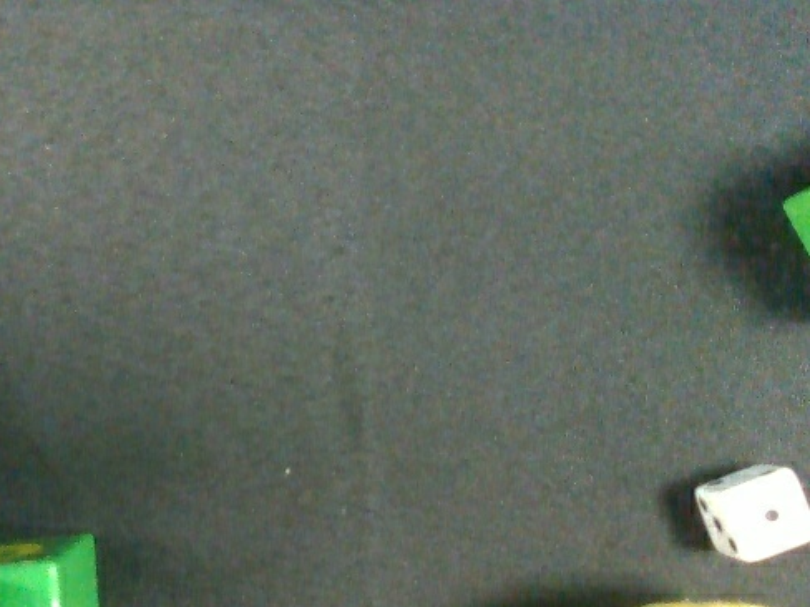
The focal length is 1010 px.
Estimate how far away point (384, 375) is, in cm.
22.9
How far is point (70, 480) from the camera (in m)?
0.23
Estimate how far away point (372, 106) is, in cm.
22.9
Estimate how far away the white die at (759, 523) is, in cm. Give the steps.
Physical size ~ 2.0 cm
Endpoints: (740, 469), (771, 557)
Apparent size = sqrt((771 - 740)**2 + (557 - 469)**2) = 93 px
Depth = focal length * physical size / apparent size = 1010 * 2.0 / 93 = 21.7 cm
